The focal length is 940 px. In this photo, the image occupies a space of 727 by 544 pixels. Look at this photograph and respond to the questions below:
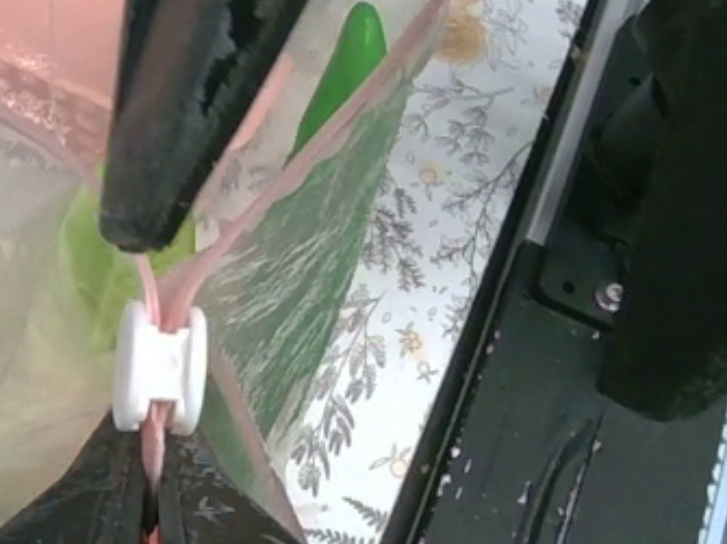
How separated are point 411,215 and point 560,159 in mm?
92

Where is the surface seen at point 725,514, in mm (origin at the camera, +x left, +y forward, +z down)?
(-165, 475, 115)

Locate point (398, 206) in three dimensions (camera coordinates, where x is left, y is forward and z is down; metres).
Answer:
(-0.015, 0.504, -0.034)

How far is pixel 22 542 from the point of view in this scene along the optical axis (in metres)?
0.08

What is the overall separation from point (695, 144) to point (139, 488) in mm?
87

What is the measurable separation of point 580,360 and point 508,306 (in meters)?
0.04

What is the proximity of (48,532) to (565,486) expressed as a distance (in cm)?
39.9

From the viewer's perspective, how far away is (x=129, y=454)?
4.51 inches

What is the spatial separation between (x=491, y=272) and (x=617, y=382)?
1.215ft

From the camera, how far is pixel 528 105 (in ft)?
1.82

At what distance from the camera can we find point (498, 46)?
1.860ft

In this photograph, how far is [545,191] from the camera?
52.8 centimetres

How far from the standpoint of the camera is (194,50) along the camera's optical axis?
0.269ft

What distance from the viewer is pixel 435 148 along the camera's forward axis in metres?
0.53

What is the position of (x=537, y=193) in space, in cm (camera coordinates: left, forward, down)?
(-8.8, 52.8, -4.1)

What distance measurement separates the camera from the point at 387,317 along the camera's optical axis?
1.561 feet

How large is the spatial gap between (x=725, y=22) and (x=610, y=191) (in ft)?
1.30

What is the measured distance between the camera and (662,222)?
0.14m
